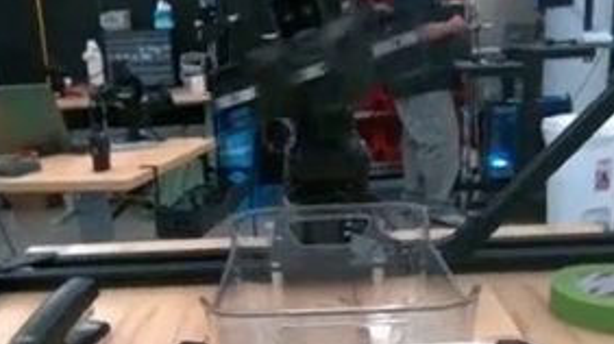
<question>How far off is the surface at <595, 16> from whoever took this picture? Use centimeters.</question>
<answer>436.8 centimeters.</answer>
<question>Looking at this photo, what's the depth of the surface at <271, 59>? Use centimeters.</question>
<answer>57.4 centimeters.</answer>
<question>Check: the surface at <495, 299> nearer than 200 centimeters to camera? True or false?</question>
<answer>True.</answer>
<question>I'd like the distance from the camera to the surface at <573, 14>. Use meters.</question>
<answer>4.335 meters.</answer>
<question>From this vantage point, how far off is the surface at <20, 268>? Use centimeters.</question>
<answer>80.4 centimeters.</answer>
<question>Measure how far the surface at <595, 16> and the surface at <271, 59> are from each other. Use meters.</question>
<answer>4.261 meters.</answer>
